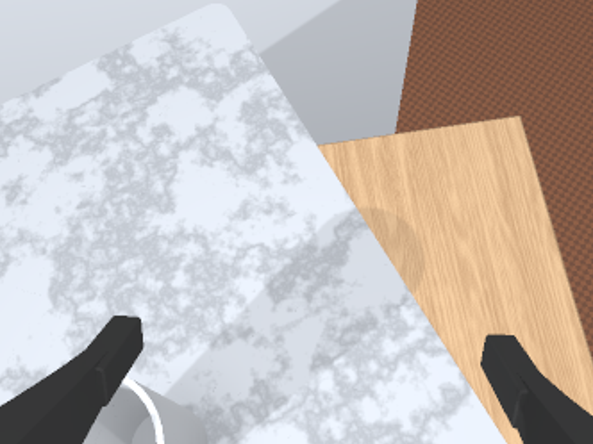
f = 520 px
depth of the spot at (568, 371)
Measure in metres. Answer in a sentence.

The spot at (568, 371) lies at roughly 0.309 m from the camera.

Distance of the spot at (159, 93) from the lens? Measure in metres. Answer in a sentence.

From the viewpoint of this photo, the spot at (159, 93) is 0.416 m away.

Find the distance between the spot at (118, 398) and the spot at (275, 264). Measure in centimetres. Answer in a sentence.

Between the spot at (118, 398) and the spot at (275, 264), the distance is 13.3 cm.

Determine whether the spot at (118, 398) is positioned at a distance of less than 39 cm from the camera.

yes

